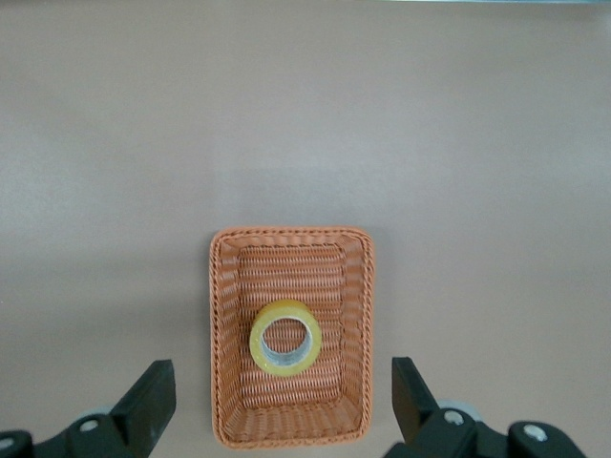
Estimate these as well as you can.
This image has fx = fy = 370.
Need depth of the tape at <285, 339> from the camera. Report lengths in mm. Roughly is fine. 611
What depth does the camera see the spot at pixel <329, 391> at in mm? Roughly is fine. 624
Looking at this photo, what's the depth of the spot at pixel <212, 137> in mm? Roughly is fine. 583
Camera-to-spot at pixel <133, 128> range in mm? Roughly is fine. 571
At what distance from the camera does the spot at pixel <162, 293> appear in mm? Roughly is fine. 592
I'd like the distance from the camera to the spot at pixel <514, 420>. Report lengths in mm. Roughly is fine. 661
